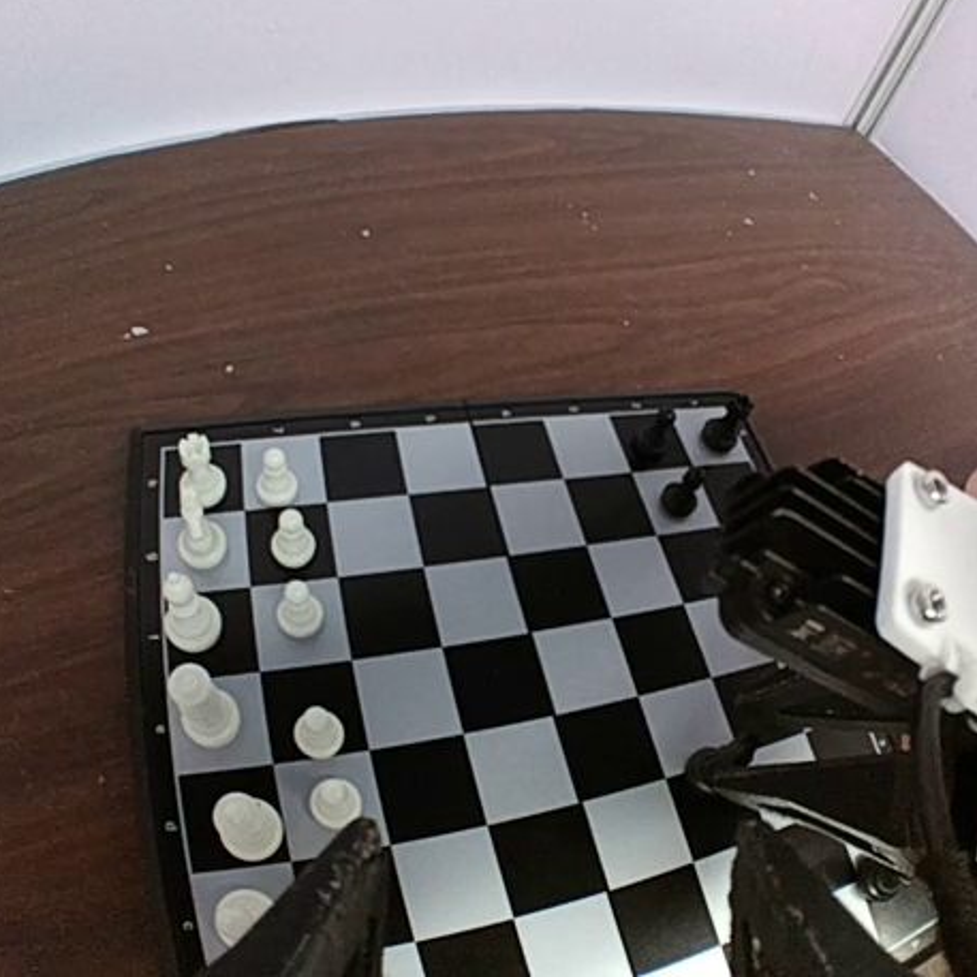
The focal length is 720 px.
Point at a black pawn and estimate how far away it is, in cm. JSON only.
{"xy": [678, 494], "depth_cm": 29.8}
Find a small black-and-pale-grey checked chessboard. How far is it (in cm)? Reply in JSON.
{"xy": [522, 657], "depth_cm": 24.7}
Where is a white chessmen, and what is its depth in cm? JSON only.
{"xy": [208, 710], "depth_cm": 19.3}
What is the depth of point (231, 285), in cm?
33.2
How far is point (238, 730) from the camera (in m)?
0.205
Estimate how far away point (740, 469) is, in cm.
32.6
